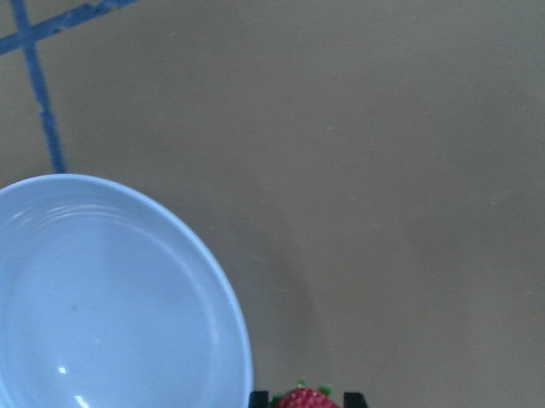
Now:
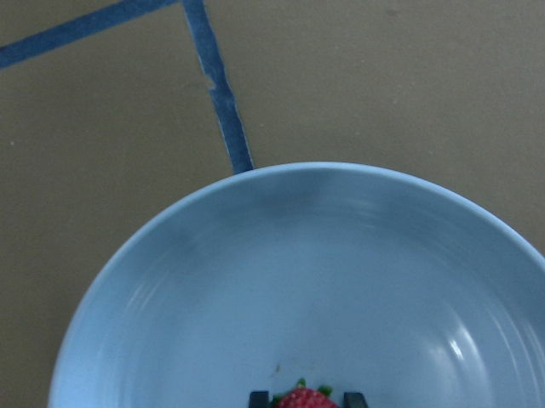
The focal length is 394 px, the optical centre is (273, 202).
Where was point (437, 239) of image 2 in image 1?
[163, 228]
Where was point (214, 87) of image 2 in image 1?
[42, 110]
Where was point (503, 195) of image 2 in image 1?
[222, 199]
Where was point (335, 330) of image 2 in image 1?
[109, 285]
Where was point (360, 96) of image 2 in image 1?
[134, 122]
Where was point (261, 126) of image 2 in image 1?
[71, 140]
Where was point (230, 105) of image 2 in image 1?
[52, 124]
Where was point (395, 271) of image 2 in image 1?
[145, 248]
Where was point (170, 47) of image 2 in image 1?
[15, 80]
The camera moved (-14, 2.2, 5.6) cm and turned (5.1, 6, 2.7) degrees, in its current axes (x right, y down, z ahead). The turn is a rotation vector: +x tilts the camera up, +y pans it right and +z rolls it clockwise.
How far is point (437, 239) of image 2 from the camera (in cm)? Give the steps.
In image 1: (163, 228)
Lens distortion: small
With the camera's turn undone = (163, 228) rotated by (-5.1, -6, -2.7) degrees = (118, 272)
Shift in x = 118 − 437 = -319 px
Pixels from centre = 118 − 273 = -155 px
Depth = (focal length × move right − pixels from centre × move ahead) ÷ shift = (394 × (-14) − (-155) × 5.6) ÷ (-319) = (-5516 − (-868)) ÷ (-319) = -4648 ÷ (-319) = 14.6 cm
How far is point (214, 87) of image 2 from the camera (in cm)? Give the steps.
In image 1: (42, 110)
Lens distortion: small
With the camera's turn undone = (42, 110) rotated by (-5.1, -6, -2.7) degrees = (-16, 154)
Shift in x = -16 − 214 = -230 px
Pixels from centre = -16 − 273 = -289 px
Depth = (focal length × move right − pixels from centre × move ahead) ÷ shift = (394 × (-14) − (-289) × 5.6) ÷ (-230) = (-5516 − (-1618.4)) ÷ (-230) = -3897.6 ÷ (-230) = 16.9 cm
